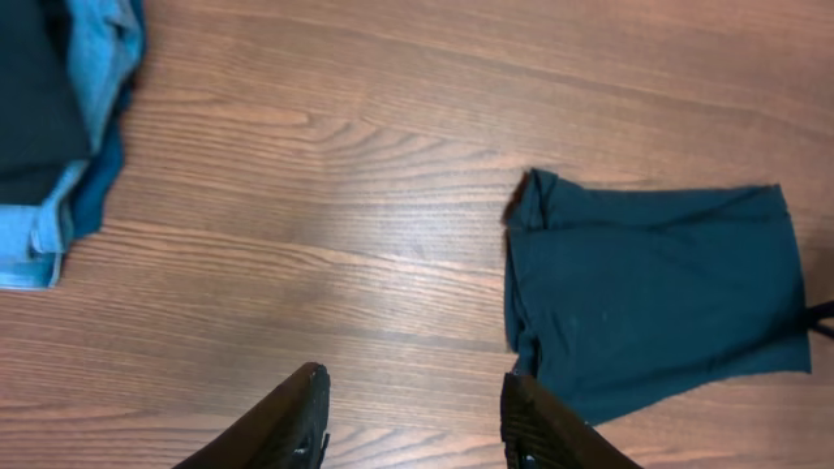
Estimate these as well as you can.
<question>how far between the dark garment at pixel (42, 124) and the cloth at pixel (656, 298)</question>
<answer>~21.1 inches</answer>
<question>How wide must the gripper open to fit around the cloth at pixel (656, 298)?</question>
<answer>It measures about 8.7 inches.</answer>
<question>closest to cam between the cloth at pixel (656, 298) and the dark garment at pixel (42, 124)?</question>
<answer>The dark garment, by the look of it.</answer>
